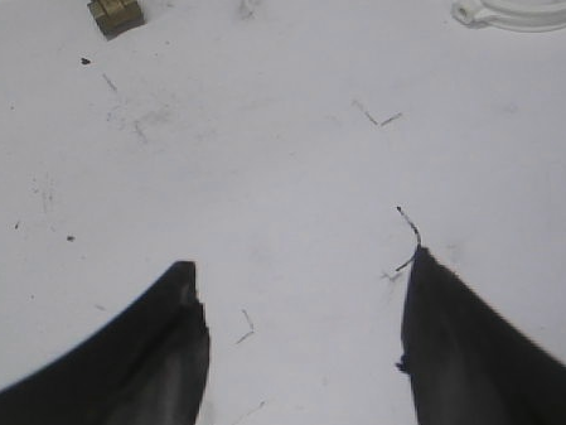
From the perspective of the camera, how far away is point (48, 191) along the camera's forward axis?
410 mm

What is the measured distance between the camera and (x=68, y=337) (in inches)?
14.33

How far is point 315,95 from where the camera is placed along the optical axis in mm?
420

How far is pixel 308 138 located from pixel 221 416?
177 millimetres

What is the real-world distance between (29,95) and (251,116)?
0.164 m

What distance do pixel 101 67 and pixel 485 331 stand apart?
0.415 m

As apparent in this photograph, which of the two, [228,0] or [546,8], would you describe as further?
[228,0]

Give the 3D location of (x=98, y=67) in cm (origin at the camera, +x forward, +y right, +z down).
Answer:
(45.4, -13.5, -10.6)

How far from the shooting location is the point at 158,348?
3.64 inches

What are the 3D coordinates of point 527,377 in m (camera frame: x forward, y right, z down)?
(0.080, 0.031, 0.021)

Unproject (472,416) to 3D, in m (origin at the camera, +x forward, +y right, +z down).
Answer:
(0.089, 0.027, 0.028)

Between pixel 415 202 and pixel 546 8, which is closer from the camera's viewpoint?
pixel 415 202

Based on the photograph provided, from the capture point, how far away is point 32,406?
7.4 centimetres

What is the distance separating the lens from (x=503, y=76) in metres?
0.407

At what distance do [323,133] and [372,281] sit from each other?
10.8 cm

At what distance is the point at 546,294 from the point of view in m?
0.339

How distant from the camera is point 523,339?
3.56 inches

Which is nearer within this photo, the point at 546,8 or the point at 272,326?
the point at 272,326

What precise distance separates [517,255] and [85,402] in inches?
12.48

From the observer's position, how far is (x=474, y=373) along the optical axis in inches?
3.45

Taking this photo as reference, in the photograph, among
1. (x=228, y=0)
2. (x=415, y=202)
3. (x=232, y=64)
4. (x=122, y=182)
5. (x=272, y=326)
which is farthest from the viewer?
(x=228, y=0)

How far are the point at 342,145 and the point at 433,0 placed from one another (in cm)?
14.3

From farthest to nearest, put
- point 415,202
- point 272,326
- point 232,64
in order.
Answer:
point 232,64 → point 415,202 → point 272,326
